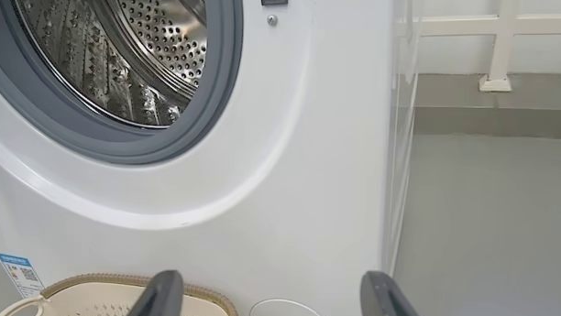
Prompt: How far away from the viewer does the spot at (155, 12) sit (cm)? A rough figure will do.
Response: about 66 cm

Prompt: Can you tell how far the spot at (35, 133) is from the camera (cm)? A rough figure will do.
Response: about 51 cm

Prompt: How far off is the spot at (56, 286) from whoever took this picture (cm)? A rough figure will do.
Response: about 55 cm

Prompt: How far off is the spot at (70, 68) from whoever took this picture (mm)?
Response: about 551 mm

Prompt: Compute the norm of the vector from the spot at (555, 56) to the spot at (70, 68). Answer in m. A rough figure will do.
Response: about 1.10 m

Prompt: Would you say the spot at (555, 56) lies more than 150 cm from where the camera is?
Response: no

